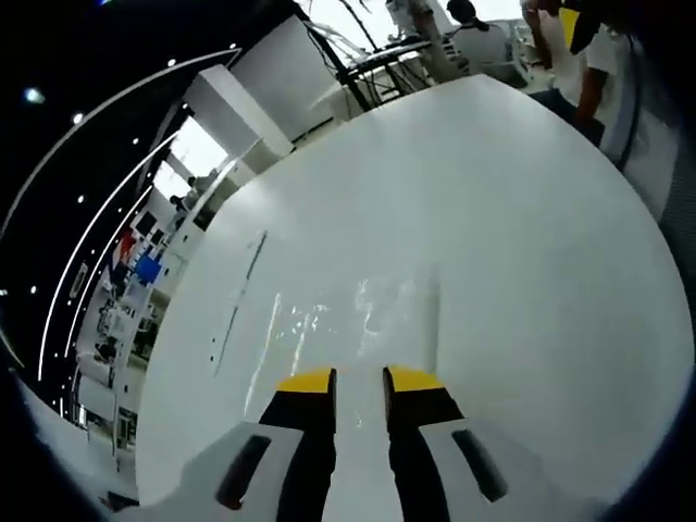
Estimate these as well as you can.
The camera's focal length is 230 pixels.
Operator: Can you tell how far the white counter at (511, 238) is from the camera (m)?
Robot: roughly 0.168 meters
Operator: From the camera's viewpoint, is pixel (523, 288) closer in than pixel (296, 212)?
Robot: yes
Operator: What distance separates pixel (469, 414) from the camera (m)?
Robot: roughly 0.114 meters
